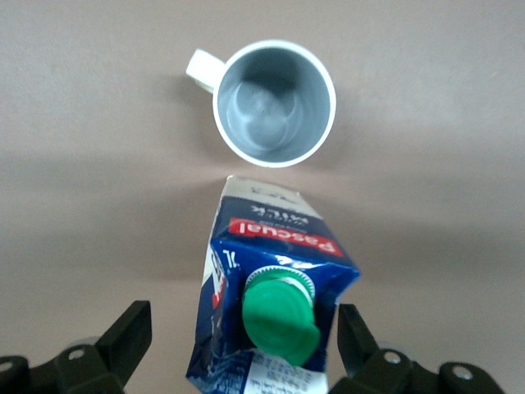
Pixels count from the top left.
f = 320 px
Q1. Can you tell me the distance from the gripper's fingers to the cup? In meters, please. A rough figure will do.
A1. The gap from the gripper tips to the cup is around 0.21 meters.

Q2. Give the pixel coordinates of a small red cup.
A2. The camera can't see the small red cup from here.

